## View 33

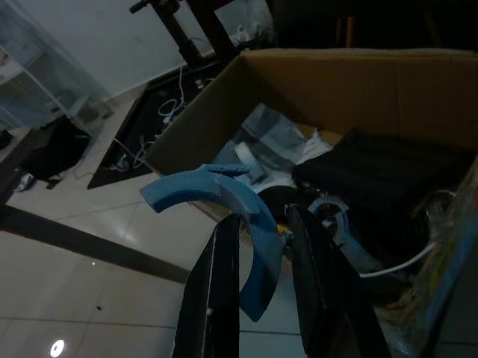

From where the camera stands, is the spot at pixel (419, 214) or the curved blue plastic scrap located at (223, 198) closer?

curved blue plastic scrap located at (223, 198)

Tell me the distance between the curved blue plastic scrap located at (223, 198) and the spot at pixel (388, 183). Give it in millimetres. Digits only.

304

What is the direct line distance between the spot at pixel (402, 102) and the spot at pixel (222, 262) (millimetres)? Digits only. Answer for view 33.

399

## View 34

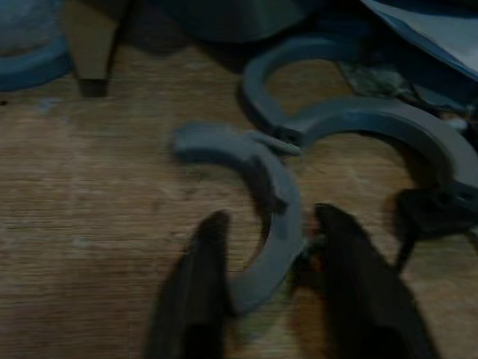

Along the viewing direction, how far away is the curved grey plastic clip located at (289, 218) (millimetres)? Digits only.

100

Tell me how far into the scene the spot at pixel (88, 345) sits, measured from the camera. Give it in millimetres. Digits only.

99

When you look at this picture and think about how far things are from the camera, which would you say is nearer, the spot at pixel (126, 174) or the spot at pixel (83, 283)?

spot at pixel (83, 283)

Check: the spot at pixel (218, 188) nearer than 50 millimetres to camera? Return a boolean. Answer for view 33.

False

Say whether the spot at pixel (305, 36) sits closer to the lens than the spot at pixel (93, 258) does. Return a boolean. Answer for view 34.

False

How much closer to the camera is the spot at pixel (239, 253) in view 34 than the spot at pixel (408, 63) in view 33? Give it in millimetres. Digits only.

232

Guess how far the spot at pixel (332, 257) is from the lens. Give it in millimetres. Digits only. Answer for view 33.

79

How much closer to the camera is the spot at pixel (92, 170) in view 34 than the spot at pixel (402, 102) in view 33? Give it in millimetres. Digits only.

256

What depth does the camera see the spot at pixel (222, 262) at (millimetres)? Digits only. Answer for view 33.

78

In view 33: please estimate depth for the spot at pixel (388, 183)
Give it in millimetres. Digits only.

359

